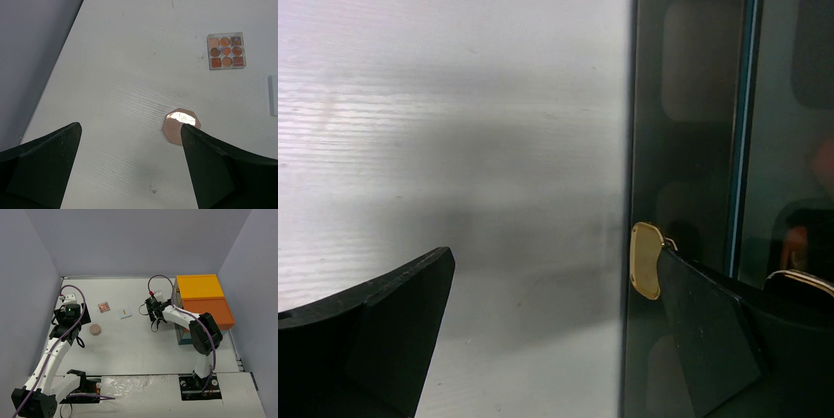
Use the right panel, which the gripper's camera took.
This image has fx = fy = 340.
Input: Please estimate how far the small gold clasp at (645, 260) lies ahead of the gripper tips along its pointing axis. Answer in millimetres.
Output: 16 millimeters.
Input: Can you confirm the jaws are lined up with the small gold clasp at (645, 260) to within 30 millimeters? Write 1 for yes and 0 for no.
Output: 0
